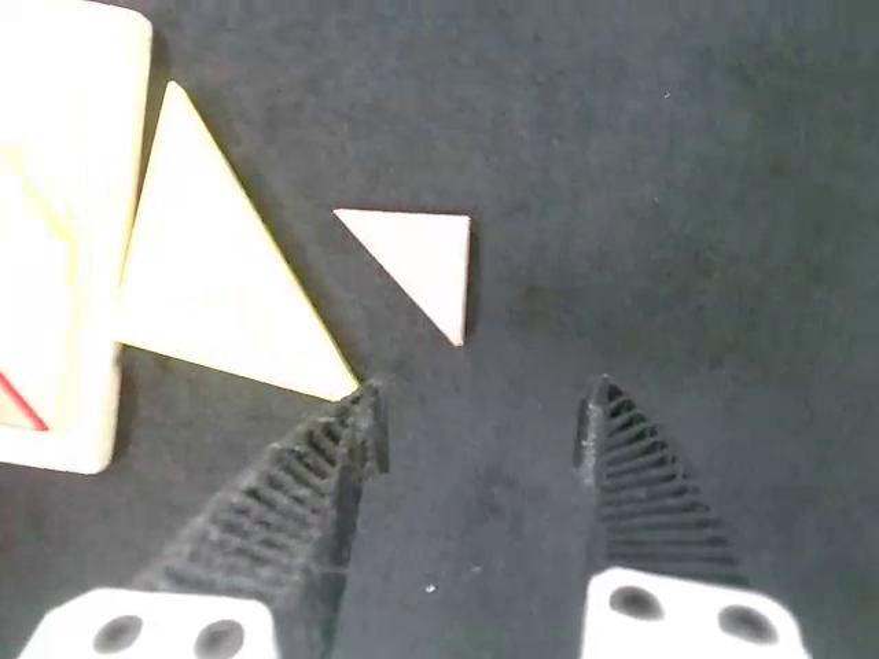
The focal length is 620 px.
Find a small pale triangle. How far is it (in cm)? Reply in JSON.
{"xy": [419, 262], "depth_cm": 17.1}
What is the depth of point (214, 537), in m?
0.088
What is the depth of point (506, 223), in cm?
17.4
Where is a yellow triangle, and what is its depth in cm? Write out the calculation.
Pixel: (208, 288)
Edges: (116, 322), (268, 232)
Span in pixels = sqrt((268 - 116)^2 + (322 - 232)^2) = 177 px
True span ≈ 4.8 cm
Distance from the camera = focal length * true span / span in pixels = 620 * 4.8 / 177 = 16.8 cm
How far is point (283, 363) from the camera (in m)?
0.172
